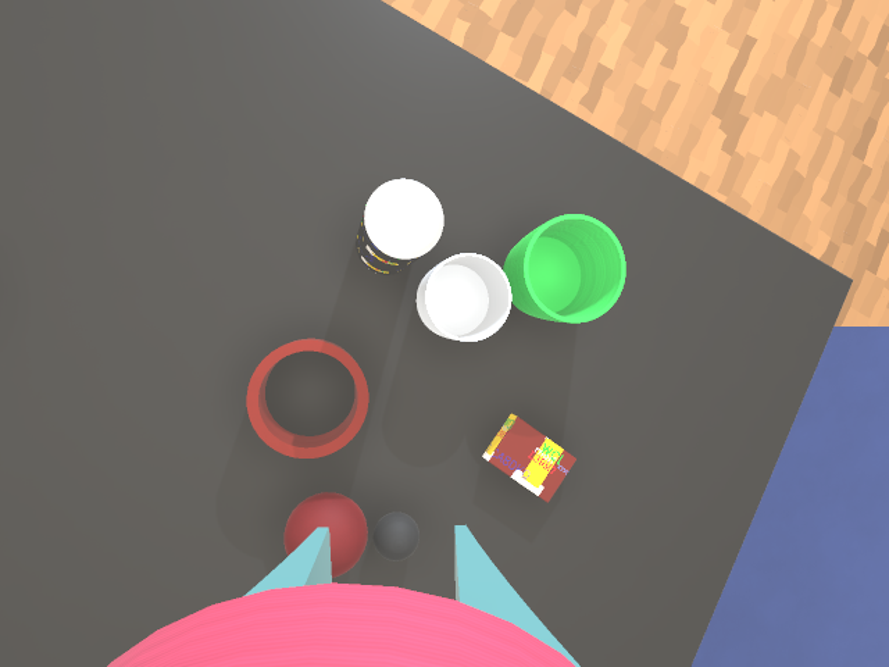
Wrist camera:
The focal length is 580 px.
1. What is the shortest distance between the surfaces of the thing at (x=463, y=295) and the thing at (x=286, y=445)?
7 cm.
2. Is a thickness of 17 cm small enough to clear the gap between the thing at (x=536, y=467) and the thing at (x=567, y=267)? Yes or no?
No.
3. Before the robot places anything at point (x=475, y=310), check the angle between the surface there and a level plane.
0 degrees.
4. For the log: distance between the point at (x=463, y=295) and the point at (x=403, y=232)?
15 cm.
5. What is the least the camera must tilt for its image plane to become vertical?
79 degrees.
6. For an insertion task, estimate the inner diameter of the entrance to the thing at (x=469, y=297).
7 cm.
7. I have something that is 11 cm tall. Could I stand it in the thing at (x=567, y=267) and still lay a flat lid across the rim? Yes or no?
No.
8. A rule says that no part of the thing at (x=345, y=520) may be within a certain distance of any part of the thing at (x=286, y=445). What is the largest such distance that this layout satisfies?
3 cm.
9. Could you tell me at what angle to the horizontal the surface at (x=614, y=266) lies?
87 degrees.
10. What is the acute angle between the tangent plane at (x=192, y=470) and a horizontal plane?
0 degrees.
